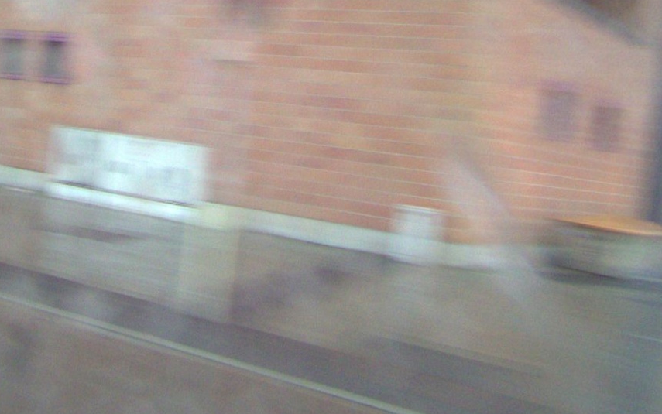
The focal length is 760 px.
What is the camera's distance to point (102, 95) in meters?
14.4

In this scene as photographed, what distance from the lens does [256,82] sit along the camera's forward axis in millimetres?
13334

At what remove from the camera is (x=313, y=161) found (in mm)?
13009

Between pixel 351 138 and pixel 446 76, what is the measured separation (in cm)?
173

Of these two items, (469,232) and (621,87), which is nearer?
(469,232)

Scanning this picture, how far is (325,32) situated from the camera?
12905 mm

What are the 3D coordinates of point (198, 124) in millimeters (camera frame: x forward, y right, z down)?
(13739, -2397, -1427)

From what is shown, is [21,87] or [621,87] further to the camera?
[621,87]

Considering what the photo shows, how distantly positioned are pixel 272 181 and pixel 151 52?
11.3ft

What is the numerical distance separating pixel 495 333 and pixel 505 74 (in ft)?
18.3

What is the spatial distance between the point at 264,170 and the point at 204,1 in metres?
3.19

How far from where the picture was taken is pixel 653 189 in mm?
19240

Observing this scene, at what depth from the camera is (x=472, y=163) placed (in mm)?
12185

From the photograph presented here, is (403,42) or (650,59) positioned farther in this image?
(650,59)

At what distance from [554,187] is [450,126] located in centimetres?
319

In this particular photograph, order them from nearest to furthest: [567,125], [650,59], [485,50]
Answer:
[485,50] → [567,125] → [650,59]

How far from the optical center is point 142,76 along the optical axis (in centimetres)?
1412

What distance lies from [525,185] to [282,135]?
4.08 meters

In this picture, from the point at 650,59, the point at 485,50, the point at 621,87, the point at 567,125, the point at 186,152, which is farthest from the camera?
the point at 650,59

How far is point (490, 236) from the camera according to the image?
1290 cm

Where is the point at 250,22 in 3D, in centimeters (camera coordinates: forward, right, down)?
(681, -72, -160)

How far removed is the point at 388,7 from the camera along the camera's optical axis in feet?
41.2

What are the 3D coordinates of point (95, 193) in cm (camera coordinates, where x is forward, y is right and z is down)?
(1402, -444, -21)
